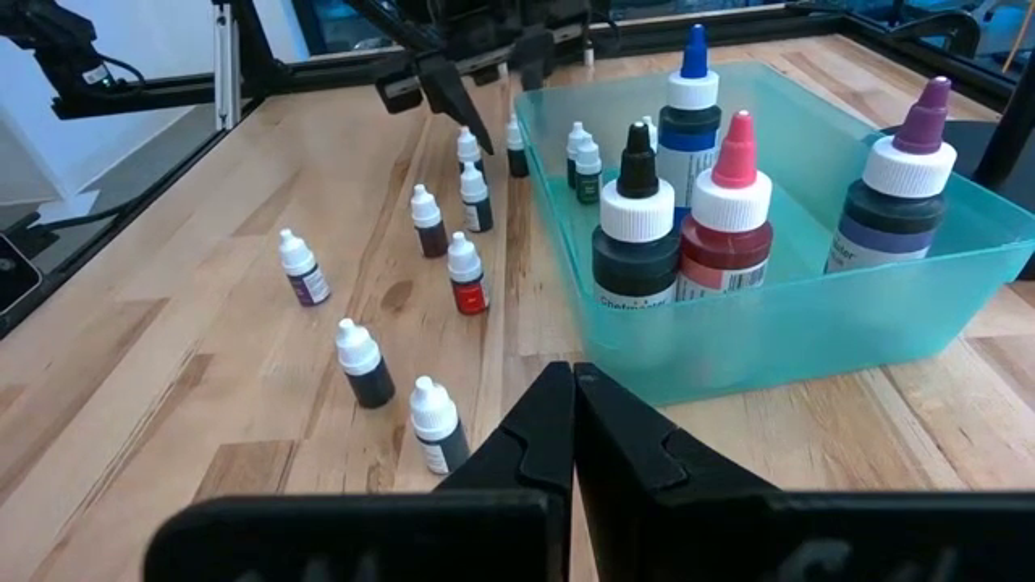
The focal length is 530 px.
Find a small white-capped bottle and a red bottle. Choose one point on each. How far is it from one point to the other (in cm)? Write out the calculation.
Small white-capped bottle: pixel (303, 272), depth ≈ 30.6 cm
Red bottle: pixel (728, 228), depth ≈ 19.7 cm
Gap in the image plane ≈ 20.5 cm
Depth gap = 30.6 − 19.7 = 10.9 cm
Total distance = √(gap in the image plane² + depth gap²) = √(20.5² + 10.9²) = 23.2 cm
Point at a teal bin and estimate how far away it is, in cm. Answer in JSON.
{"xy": [814, 325], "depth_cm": 20.7}
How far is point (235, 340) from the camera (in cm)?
30.2
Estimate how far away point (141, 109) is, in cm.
62.2
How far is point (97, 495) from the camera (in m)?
0.228
